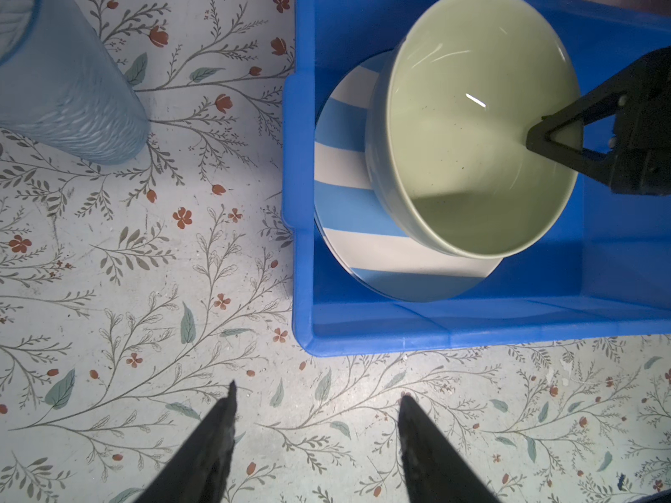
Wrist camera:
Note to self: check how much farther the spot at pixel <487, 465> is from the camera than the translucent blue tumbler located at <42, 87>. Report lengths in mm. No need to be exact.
208 millimetres farther.
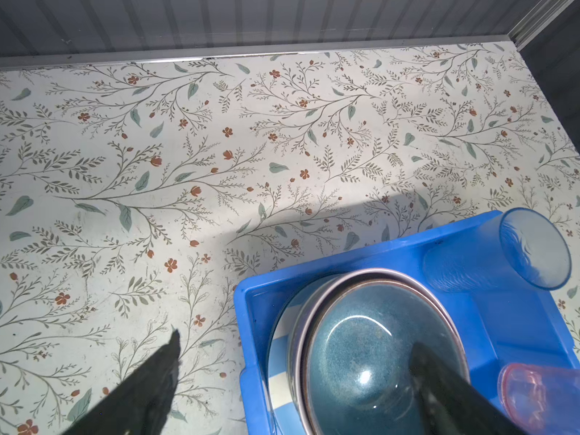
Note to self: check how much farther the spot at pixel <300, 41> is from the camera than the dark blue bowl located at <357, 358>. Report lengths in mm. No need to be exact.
265 millimetres farther.
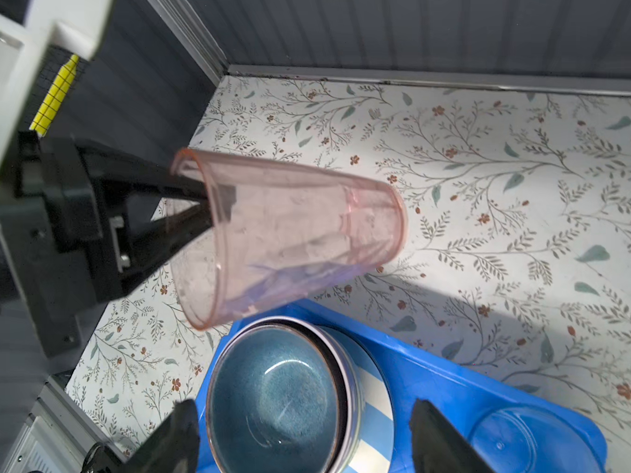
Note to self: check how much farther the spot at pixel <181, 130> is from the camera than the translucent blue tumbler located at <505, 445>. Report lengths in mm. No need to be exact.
405 millimetres farther.
